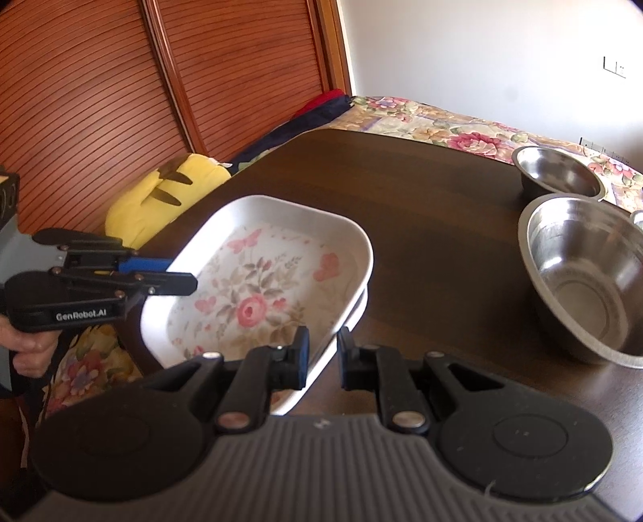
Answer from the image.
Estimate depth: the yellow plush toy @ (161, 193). 64.5 centimetres.
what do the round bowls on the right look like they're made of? they look like shiny stainless steel.
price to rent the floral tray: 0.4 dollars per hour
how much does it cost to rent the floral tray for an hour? it costs 0.4 dollars per hour.
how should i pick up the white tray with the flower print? grip it by the rim and keep it level
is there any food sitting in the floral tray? no, the floral tray is empty.
